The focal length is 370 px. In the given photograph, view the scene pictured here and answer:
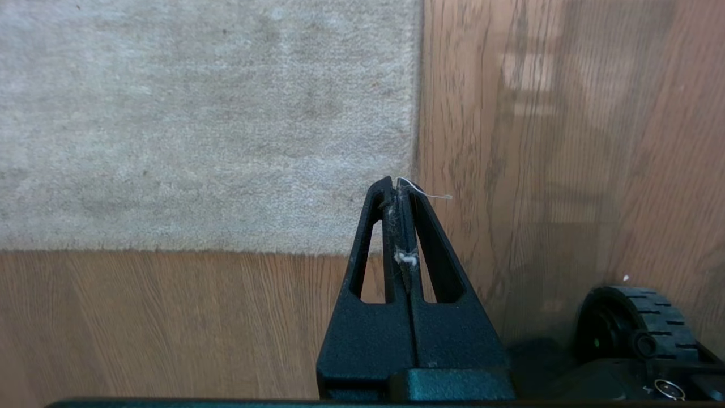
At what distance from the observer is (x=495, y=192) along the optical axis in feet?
1.567

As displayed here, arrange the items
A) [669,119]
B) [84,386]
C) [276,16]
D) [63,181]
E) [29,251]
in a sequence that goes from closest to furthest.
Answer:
[276,16] < [669,119] < [63,181] < [29,251] < [84,386]

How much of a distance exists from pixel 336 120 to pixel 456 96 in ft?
0.479

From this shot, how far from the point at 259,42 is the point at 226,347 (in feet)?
1.487

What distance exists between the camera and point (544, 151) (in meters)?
0.456

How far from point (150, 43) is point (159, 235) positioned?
0.809 ft

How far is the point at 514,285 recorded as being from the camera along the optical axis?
524mm

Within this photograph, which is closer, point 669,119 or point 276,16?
point 276,16

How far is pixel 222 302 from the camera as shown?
1.809ft

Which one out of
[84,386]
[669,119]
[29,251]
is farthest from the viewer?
[84,386]

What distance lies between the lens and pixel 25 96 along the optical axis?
444 millimetres

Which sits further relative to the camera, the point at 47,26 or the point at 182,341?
the point at 182,341

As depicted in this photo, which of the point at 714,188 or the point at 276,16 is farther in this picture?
the point at 714,188

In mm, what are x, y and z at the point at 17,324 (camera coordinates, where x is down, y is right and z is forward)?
(185, -563, 594)

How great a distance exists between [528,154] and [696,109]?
0.653 ft

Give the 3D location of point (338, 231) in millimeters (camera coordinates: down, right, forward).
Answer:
(27, -31, 474)

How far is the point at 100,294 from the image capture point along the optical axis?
0.563m

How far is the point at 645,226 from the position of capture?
48.6cm

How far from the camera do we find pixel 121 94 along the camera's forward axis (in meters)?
0.440

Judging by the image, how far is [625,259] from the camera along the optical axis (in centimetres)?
50.4

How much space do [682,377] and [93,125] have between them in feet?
2.296

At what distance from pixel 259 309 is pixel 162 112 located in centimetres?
30.3

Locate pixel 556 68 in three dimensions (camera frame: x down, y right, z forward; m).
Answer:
(-0.165, 0.225, 0.421)
